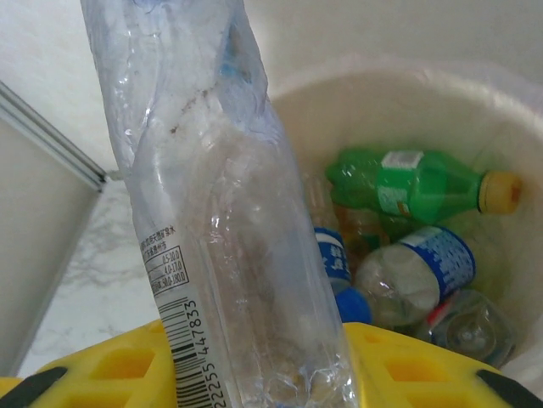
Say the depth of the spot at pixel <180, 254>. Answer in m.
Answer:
The depth is 0.067 m.
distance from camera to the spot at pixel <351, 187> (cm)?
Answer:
It's about 31.7 cm away.
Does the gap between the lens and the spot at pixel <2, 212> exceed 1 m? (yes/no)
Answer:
no
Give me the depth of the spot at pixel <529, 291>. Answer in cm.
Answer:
I'd say 21.8 cm.
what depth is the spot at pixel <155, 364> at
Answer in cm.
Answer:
6.5 cm, roughly.
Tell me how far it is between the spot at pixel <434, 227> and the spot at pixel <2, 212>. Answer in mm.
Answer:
They're about 756 mm apart.
